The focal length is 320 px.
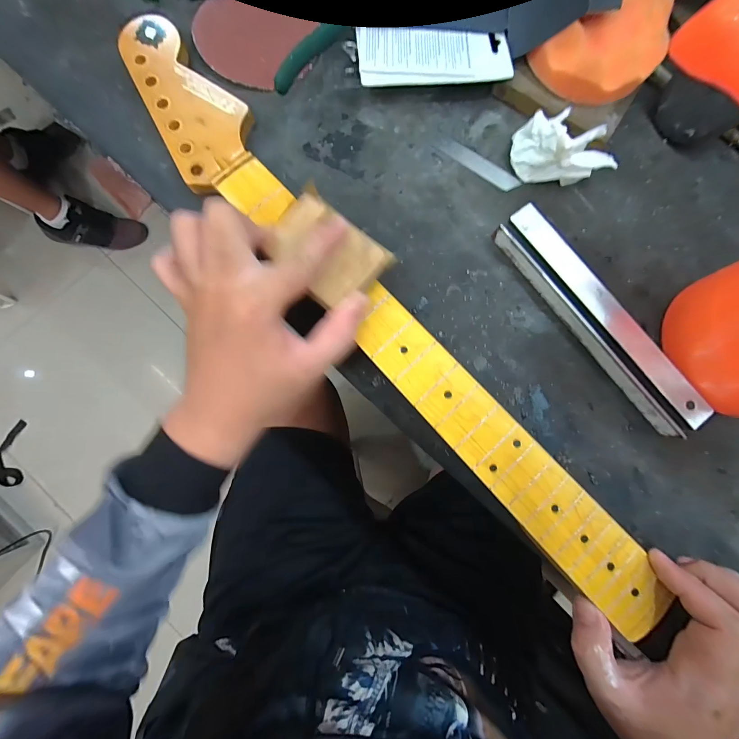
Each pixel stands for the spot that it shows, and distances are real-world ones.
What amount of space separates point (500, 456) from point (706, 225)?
30.9 centimetres

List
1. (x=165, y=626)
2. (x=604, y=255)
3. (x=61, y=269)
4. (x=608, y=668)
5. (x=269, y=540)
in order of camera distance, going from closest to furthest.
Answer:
(x=608, y=668)
(x=604, y=255)
(x=269, y=540)
(x=165, y=626)
(x=61, y=269)

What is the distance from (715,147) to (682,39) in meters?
0.21

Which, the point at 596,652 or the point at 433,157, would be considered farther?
the point at 433,157

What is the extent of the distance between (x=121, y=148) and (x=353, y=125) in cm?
21.1

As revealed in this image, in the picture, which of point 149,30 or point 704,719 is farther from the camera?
point 149,30

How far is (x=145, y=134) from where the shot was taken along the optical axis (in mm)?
294

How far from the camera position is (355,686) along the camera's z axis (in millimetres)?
262

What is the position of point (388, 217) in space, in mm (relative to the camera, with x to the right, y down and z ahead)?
(18, -139, 292)

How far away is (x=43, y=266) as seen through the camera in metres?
1.02

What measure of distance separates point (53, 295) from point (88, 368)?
0.26m

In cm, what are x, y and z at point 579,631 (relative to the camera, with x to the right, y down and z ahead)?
(15.5, 19.4, 23.5)

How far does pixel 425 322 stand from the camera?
0.923ft

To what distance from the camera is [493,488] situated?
0.24 meters

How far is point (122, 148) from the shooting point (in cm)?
28.6

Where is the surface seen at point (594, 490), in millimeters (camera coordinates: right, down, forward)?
(188, 101, 266)

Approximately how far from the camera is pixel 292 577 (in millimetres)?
385

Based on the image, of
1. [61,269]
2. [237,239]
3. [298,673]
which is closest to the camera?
[237,239]

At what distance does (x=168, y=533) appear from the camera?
216mm

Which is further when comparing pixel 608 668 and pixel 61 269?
pixel 61 269

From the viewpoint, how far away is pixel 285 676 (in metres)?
0.26

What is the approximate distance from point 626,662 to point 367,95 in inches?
20.69

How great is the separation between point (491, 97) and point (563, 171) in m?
0.11
